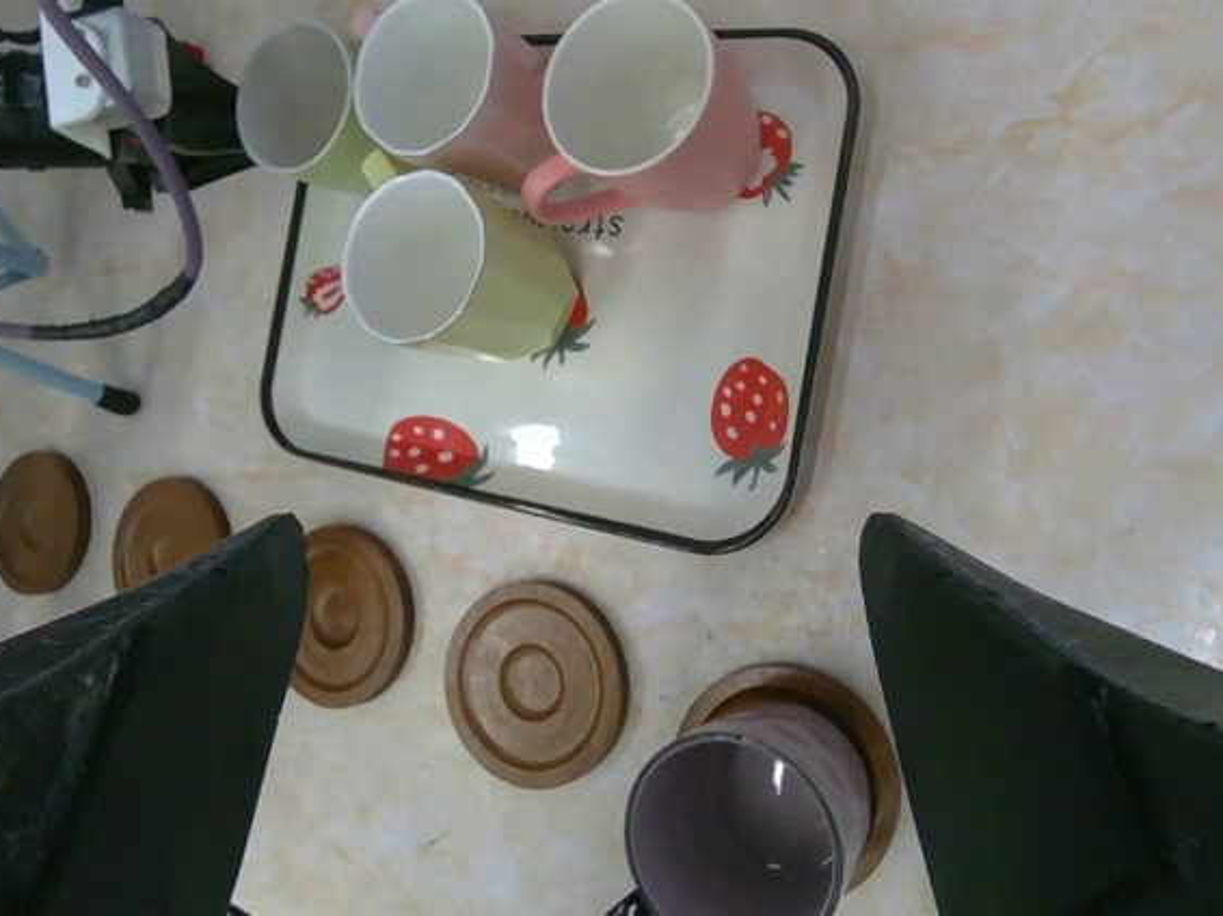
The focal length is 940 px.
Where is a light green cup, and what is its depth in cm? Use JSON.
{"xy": [457, 279], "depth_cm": 43.9}
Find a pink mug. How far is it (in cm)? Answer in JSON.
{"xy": [649, 93], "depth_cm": 43.2}
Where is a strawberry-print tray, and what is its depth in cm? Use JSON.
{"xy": [629, 435], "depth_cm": 50.2}
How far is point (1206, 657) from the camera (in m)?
0.383
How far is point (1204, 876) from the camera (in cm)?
6.5
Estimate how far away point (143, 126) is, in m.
0.421
